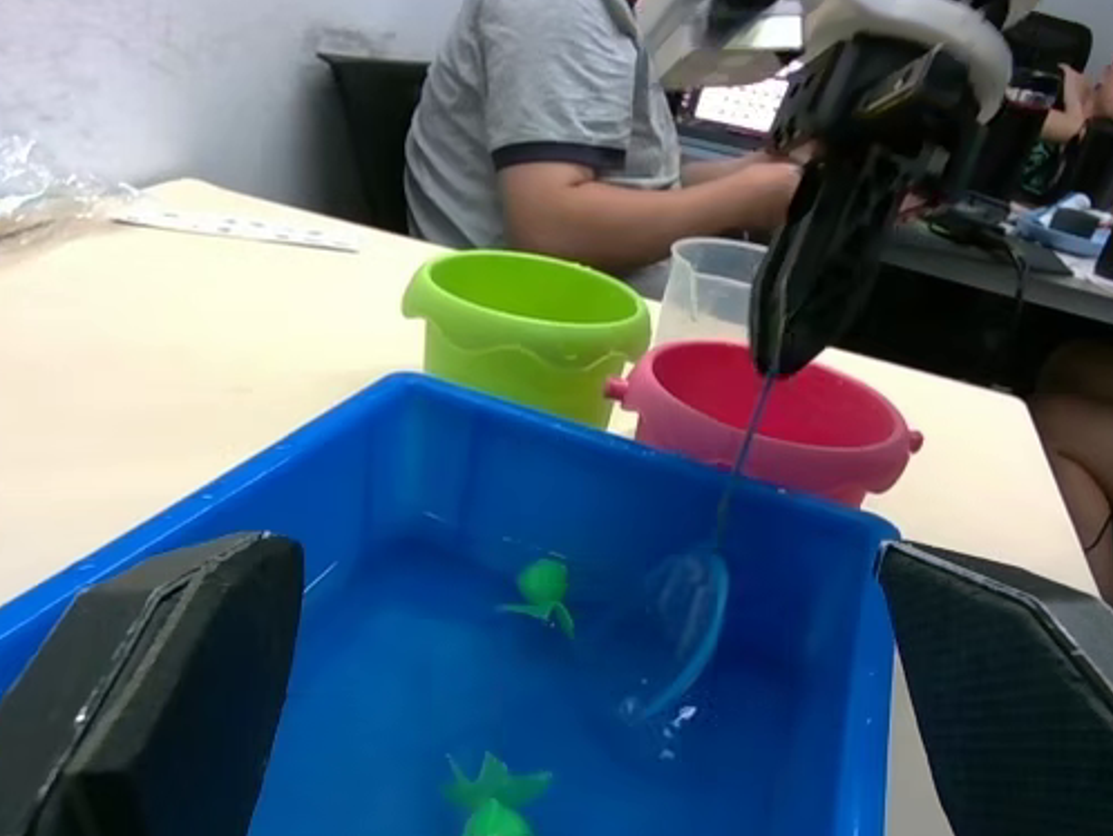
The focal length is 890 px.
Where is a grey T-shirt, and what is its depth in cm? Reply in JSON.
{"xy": [537, 77], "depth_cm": 84.0}
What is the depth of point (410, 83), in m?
0.966
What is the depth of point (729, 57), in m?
0.284
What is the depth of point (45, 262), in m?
0.568
